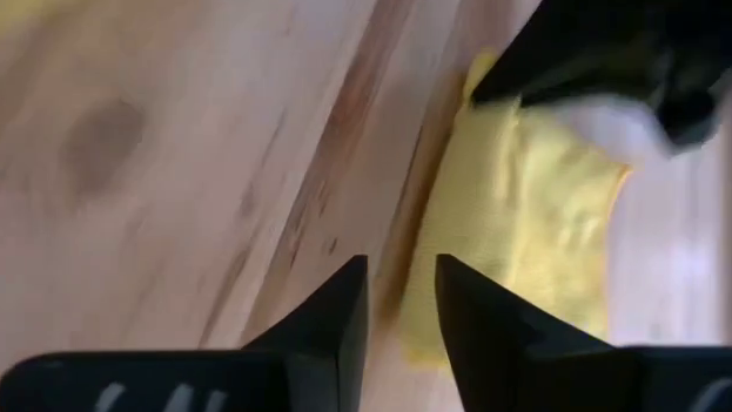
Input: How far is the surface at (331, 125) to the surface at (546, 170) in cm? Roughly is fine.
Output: 14
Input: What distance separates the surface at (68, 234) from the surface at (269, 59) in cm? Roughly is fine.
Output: 10
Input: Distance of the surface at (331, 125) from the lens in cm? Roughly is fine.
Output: 17
